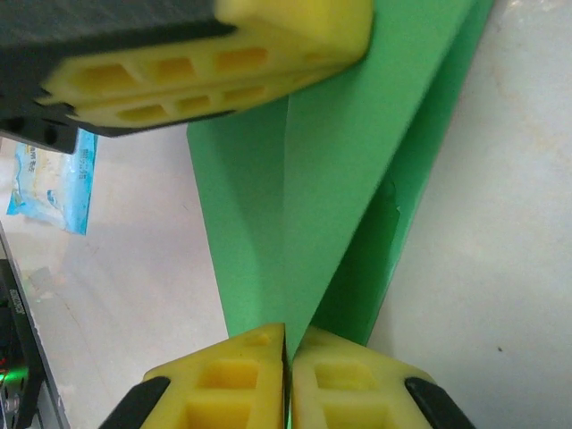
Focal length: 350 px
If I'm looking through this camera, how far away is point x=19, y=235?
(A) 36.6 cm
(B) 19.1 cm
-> (A)
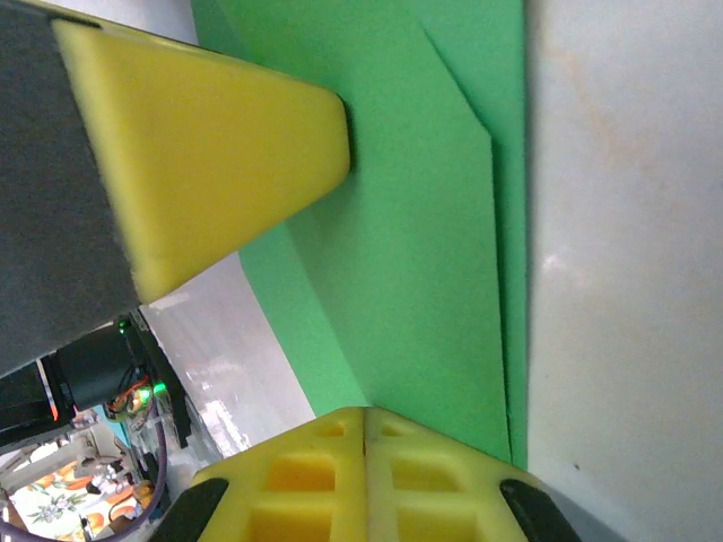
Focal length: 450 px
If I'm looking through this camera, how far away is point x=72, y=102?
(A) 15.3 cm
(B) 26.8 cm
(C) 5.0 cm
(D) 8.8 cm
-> (C)
